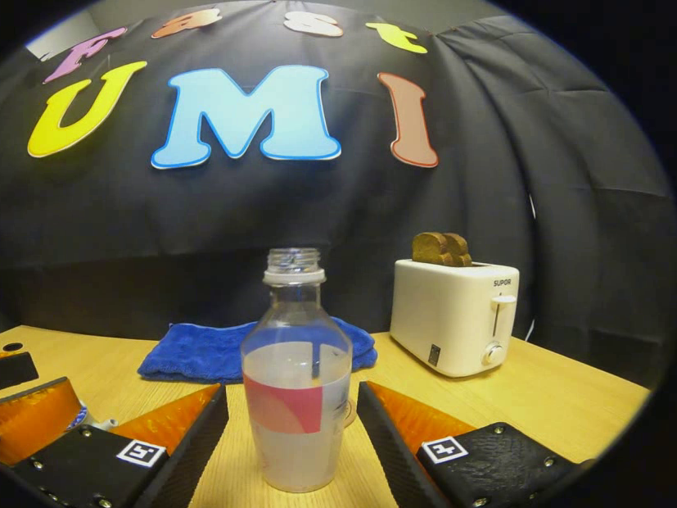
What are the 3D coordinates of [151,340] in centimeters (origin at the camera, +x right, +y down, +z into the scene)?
(-36.2, 19.0, 38.4)

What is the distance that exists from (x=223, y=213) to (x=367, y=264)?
0.956 feet

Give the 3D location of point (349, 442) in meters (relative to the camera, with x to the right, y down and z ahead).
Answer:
(0.022, 0.198, 0.183)

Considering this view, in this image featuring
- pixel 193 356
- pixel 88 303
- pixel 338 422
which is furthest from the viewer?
pixel 88 303

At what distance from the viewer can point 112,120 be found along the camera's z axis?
31.6 centimetres

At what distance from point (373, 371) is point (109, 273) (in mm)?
509

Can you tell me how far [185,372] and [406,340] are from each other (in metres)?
0.346

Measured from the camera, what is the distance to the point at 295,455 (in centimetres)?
9.8

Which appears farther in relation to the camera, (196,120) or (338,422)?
(196,120)

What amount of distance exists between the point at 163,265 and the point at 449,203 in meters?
0.640

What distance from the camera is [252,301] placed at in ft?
1.446

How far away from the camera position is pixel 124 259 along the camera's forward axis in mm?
356

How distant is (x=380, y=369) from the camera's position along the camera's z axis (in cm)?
34.8

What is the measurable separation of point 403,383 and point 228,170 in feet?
1.557

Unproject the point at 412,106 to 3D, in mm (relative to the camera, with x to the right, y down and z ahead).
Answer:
(216, -439, 560)

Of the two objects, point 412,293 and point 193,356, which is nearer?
point 193,356

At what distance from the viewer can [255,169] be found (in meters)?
0.428

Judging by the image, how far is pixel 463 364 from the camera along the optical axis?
0.287m

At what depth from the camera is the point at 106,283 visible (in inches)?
13.54

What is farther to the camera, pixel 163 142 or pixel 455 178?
pixel 455 178

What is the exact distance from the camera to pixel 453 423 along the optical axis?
85mm

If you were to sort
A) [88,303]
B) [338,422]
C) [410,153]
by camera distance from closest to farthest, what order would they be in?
1. [338,422]
2. [88,303]
3. [410,153]

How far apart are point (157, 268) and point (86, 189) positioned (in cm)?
25.8
